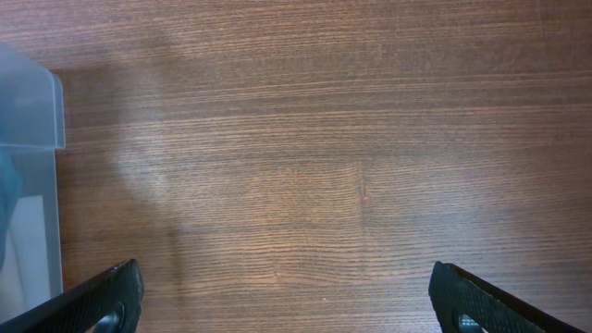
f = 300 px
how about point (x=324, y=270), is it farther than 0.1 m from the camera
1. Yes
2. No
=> 1.
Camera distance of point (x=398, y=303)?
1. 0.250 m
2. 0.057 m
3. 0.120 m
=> 1.
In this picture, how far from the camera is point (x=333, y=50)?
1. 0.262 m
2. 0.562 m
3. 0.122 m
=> 1.
